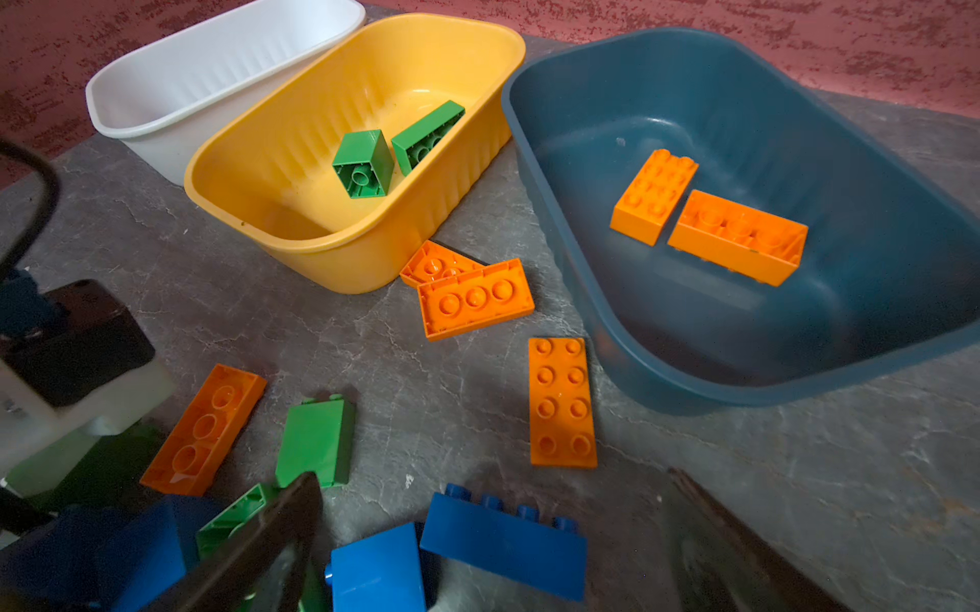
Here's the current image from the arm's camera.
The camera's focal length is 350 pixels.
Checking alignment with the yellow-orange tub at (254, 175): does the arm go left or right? left
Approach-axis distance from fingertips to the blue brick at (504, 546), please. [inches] 0.7 in
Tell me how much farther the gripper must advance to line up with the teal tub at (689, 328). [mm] 108 mm
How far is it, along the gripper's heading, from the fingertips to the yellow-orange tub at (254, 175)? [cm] 22.2 cm
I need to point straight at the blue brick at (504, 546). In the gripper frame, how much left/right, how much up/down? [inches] right: 0.4 in / down: 2.1 in
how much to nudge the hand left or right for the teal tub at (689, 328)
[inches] right: 4.8 in
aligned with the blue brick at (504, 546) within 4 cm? nope
